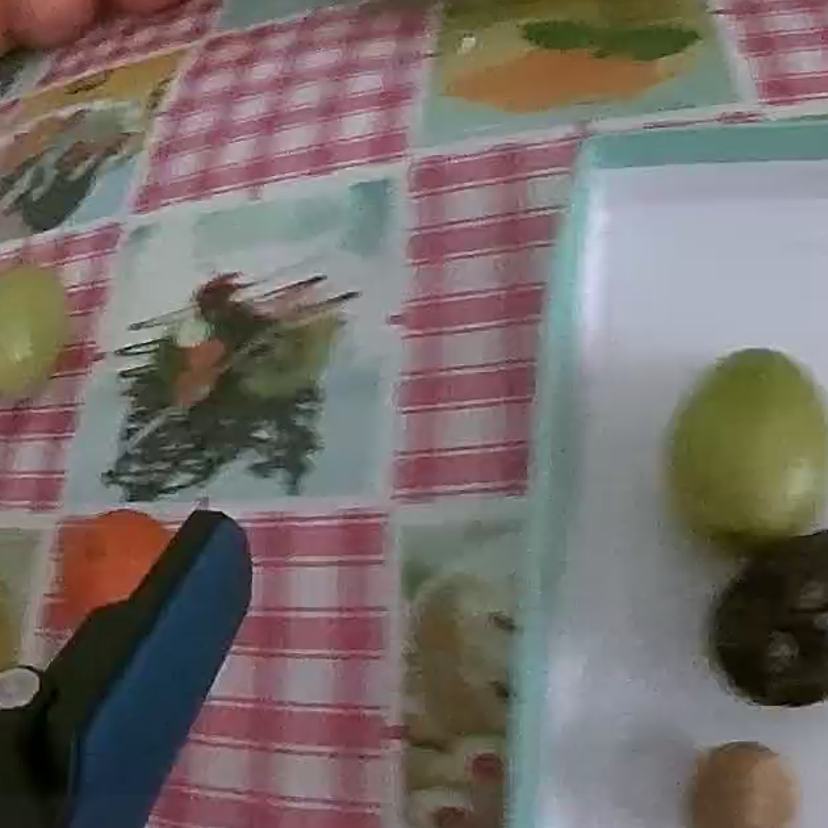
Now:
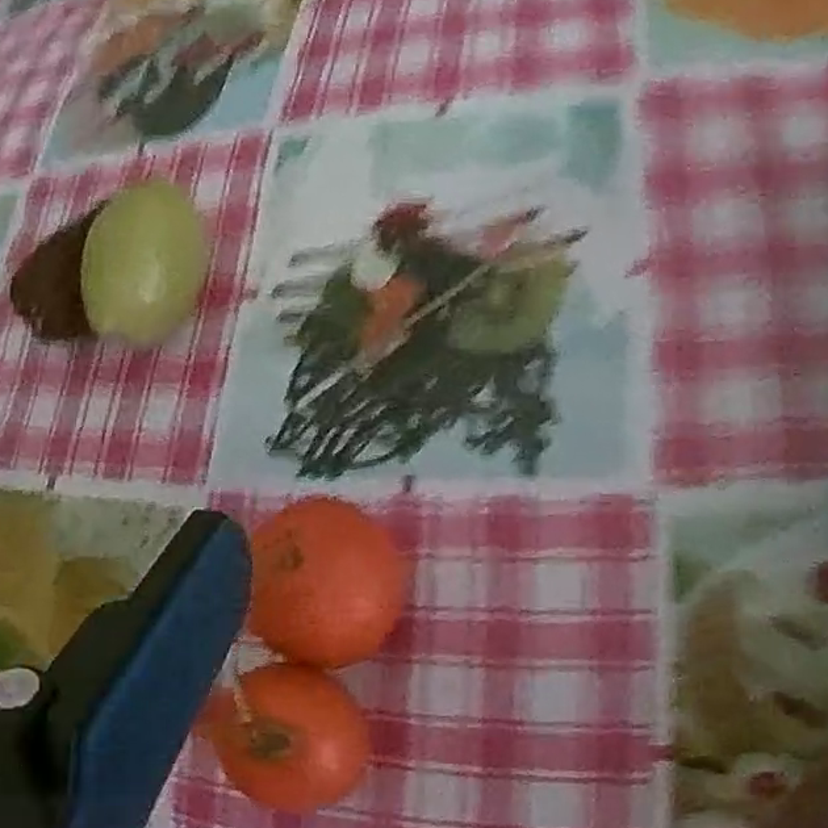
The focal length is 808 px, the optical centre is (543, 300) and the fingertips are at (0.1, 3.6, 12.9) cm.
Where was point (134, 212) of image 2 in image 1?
[8, 291]
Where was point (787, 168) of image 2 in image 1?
[530, 224]
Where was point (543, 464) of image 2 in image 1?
[305, 486]
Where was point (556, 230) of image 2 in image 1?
[333, 292]
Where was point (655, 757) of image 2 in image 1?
[387, 736]
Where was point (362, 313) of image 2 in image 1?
[179, 368]
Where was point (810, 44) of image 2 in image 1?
[564, 112]
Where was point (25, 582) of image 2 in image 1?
out of view
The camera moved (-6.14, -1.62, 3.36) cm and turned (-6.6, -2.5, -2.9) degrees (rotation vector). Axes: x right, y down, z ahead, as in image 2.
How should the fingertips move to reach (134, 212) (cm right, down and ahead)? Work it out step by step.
In image 1: (8, 291)
Lens distortion: too large to triangulate
Depth by eye: about 22.1 cm
Right of the camera: about -12.4 cm
Down from the camera: about -2.7 cm
Offset = (right, down, depth) - fingertips = (-12.4, -2.7, 22.1) - (0.1, 3.6, 12.9) = (-12.5, -6.3, 9.2) cm
If I closed now, would that point be between the fingertips? no
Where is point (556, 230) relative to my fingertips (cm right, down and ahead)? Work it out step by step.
In image 1: (333, 292)
Lens distortion: small
Corrected for the turn = (333, 292) rotated by (6.6, 2.5, 2.9) degrees = (372, 189)
Disparity in x = 372 - 556 = -184 px
Pixels from centre = 372 - 543 = -171 px
Depth = (focal length * move right - pixels from centre * move ahead) / disparity = (808 * (-6.14) - (-171) * 3.36) / (-184) = (-4961.12 - (-574.56)) / (-184) = -4386.56 / (-184) = 23.8 cm
Right of the camera = (x - centre x) * depth / focal length = (556 - 543) * 23.8 / 808 = 0.4 cm
Down from the camera = (y - centre y) * depth / focal length = (230 - 300) * 23.8 / 808 = -2.1 cm
Offset = (right, down, depth) - fingertips = (0.4, -2.1, 23.8) - (0.1, 3.6, 12.9) = (0.3, -5.7, 10.9) cm
If I closed now, would that point be between the fingertips? no
